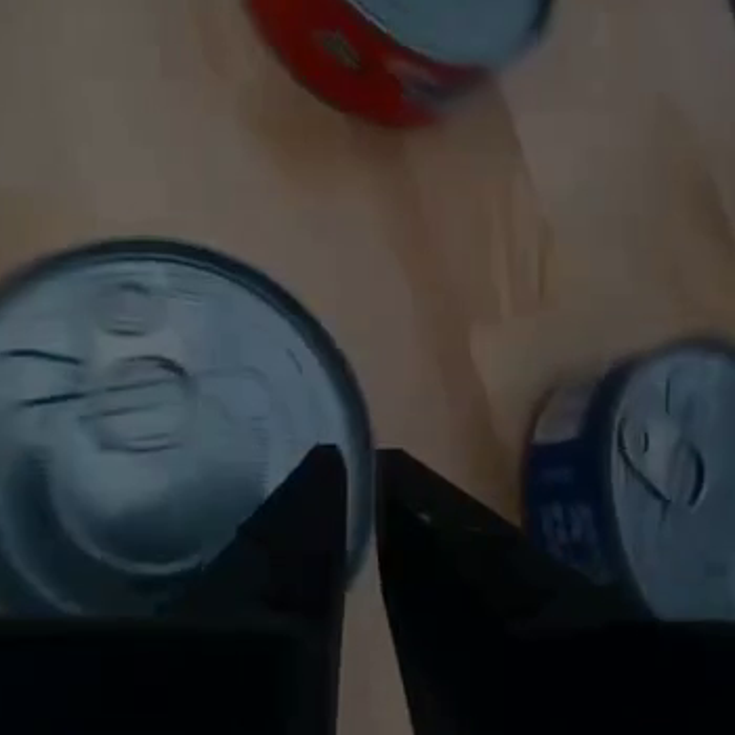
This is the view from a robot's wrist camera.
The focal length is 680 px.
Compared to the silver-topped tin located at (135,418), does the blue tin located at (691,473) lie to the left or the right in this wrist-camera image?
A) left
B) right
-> B
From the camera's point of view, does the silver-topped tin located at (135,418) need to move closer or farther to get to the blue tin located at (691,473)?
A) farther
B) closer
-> A
